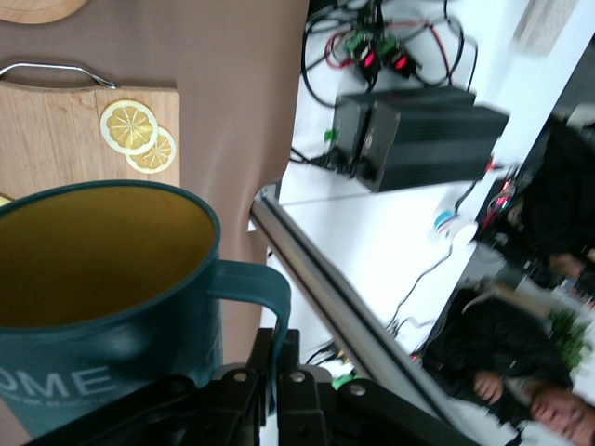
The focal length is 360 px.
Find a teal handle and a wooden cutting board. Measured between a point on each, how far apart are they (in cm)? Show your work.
Teal handle: pixel (243, 282), depth ≈ 12.2 cm
Wooden cutting board: pixel (54, 146), depth ≈ 37.0 cm
Difference in the image plane ≈ 25.7 cm
Depth difference = 37.0 - 12.2 = 24.8 cm
Distance = √(difference in the image plane² + depth difference²) = √(25.7² + 24.8²) = 35.7 cm
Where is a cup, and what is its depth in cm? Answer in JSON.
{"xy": [114, 278], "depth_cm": 16.0}
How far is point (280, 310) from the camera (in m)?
0.12
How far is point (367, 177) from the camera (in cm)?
52.0
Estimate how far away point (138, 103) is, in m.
0.38
